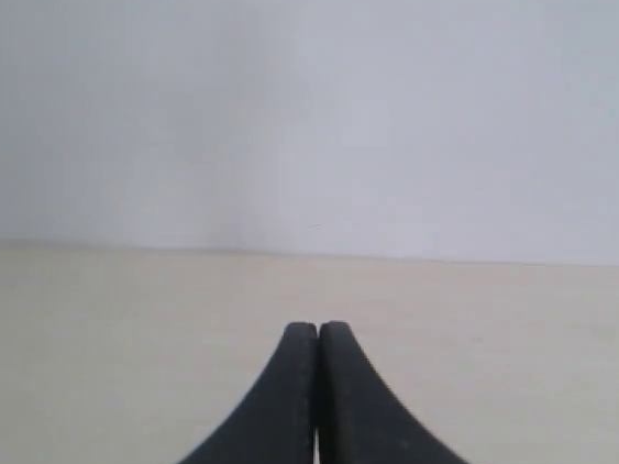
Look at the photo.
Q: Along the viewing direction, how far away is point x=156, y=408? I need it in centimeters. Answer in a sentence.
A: The depth of point x=156, y=408 is 50.4 centimetres.
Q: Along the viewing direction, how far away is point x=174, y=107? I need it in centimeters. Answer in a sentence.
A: The depth of point x=174, y=107 is 65.9 centimetres.
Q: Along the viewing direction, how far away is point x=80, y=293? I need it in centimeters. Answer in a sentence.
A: The depth of point x=80, y=293 is 66.3 centimetres.
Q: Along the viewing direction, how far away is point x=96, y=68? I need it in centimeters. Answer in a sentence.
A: The depth of point x=96, y=68 is 64.9 centimetres.
